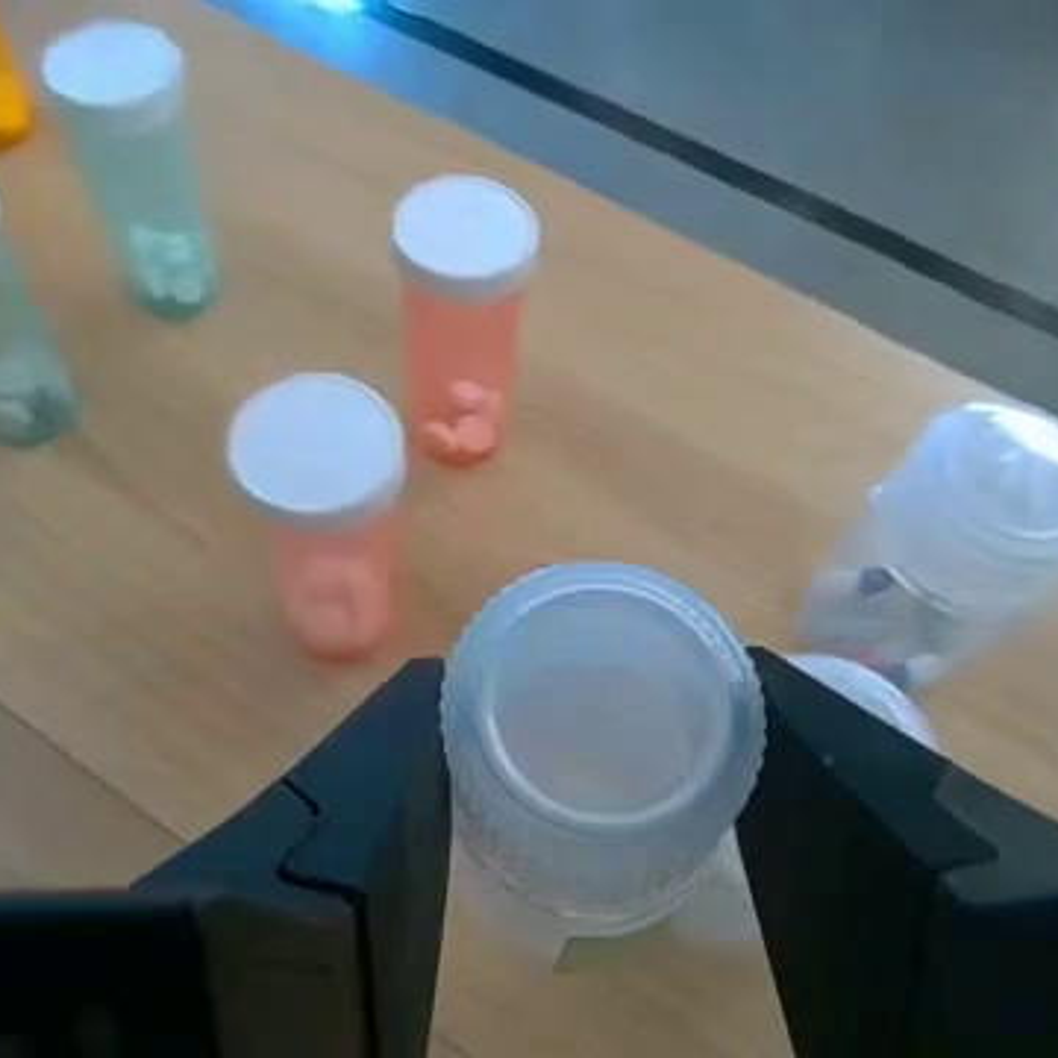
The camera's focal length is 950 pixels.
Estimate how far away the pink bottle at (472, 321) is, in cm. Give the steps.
Actual size ~ 2.2 cm
Edge pixels: (404, 321), (518, 321)
Apparent size = 518 - 404 = 114 px
Depth = focal length * actual size / apparent size = 950 * 2.2 / 114 = 18.3 cm
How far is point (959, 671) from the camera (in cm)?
20.1
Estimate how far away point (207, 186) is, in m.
0.258
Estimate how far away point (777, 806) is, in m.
0.085
